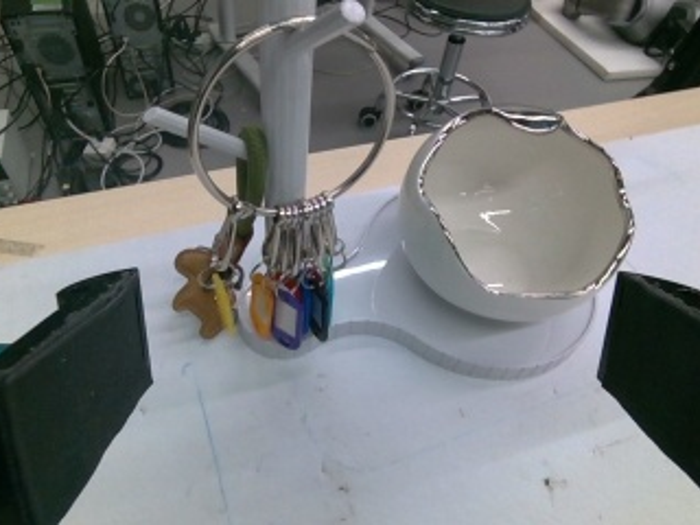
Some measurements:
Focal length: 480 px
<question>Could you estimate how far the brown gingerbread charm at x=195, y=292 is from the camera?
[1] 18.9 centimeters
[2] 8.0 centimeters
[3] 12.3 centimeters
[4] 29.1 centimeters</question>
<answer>[4] 29.1 centimeters</answer>
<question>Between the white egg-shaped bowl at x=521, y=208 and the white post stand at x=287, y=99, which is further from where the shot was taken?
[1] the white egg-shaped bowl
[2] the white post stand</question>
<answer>[1] the white egg-shaped bowl</answer>
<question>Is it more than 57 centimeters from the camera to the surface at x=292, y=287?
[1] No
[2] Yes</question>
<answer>[1] No</answer>
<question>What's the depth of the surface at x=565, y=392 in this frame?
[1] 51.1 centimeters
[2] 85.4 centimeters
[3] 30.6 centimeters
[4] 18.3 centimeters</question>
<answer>[3] 30.6 centimeters</answer>
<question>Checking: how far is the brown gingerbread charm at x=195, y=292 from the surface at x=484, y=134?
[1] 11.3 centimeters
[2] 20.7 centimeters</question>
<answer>[2] 20.7 centimeters</answer>
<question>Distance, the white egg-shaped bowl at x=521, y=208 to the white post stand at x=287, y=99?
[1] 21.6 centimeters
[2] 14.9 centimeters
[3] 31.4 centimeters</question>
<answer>[1] 21.6 centimeters</answer>
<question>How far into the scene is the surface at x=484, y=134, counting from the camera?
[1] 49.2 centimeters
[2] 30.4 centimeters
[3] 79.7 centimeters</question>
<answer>[2] 30.4 centimeters</answer>
